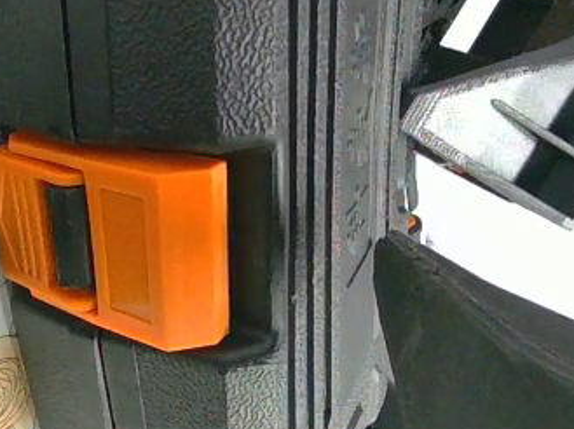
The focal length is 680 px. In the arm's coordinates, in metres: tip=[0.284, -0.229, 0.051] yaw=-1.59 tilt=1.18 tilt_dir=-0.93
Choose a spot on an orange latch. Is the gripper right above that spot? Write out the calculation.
Orange latch: pixel (154, 201)
Spot straight below the gripper: (183, 242)
Gap right in the picture ~ -0.028 m
Gap up in the picture ~ 0.019 m
Picture right, in the arm's axes = (cos(yaw), sin(yaw)) = (cos(-1.59), sin(-1.59)) = (-0.019, -1.000)
Picture up, in the arm's axes = (-sin(yaw), cos(yaw)) = (1.000, -0.019)
Move = gap right * picture right + gap up * picture up = -0.028 * (-0.019, -1.000) + 0.019 * (1.000, -0.019) = (0.020, 0.028) m
Goal = tip + move = (0.284, -0.229) + (0.020, 0.028) = (0.304, -0.201) m
Distance to move = sqrt(0.020**2 + 0.028**2) = 0.034 m
Lined up (within 0.02 m)? 0.034 >= 0.02, so no
